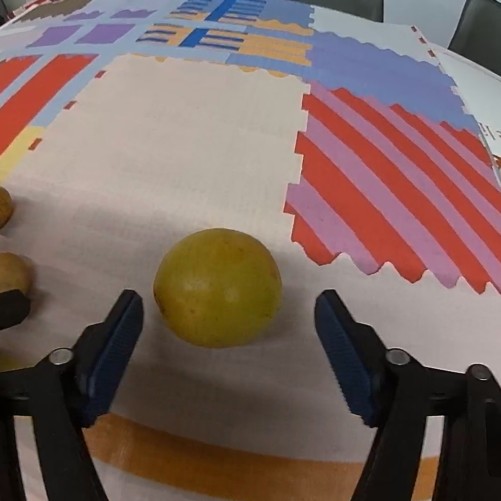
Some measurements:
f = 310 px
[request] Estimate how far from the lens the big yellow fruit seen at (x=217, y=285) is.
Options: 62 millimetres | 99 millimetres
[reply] 99 millimetres
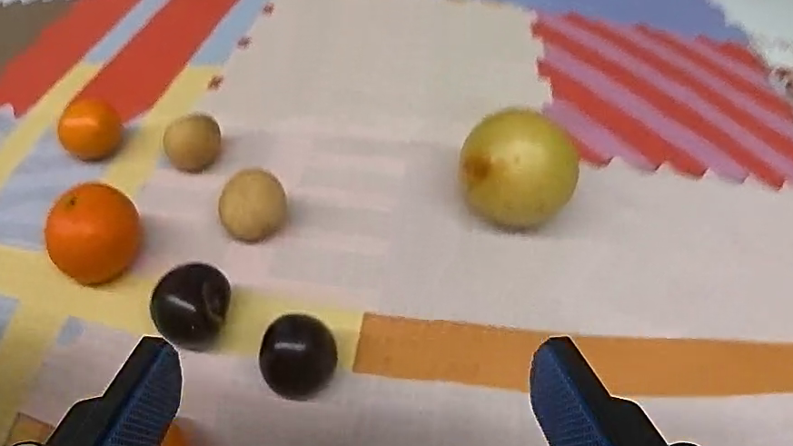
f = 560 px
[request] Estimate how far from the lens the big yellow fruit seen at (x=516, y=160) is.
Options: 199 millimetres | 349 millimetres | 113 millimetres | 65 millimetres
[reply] 199 millimetres
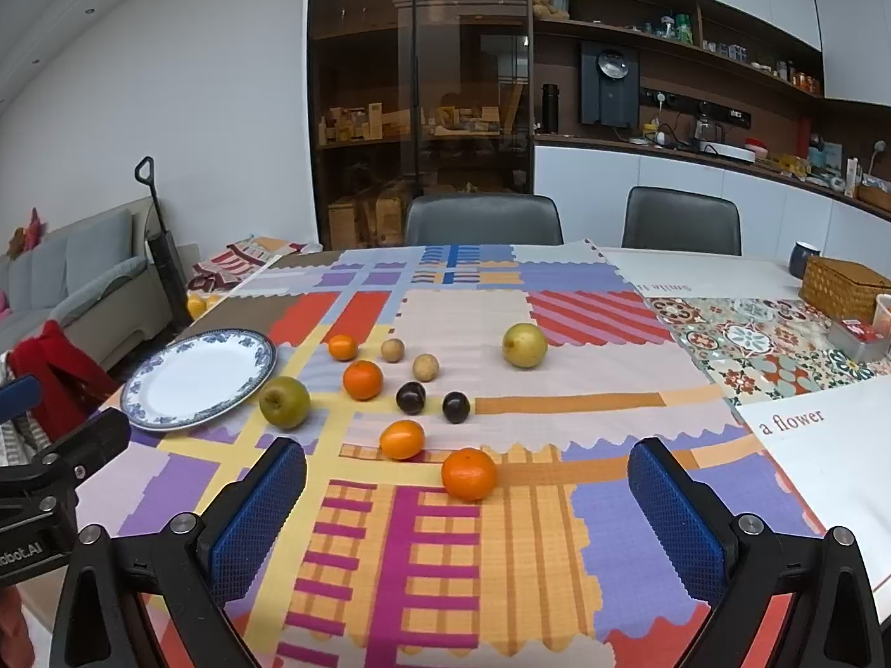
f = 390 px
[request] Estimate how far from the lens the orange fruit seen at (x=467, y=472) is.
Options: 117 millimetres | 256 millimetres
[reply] 256 millimetres
